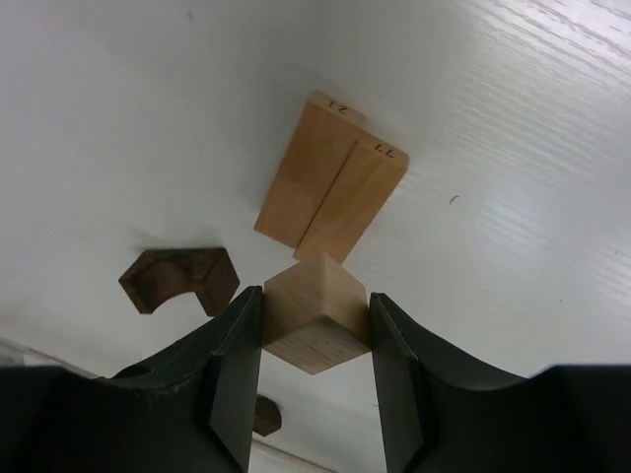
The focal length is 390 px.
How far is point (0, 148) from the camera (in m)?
0.22
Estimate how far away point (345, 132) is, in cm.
15.7
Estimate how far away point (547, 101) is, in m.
0.14
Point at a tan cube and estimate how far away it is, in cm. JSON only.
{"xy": [316, 324], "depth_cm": 12.3}
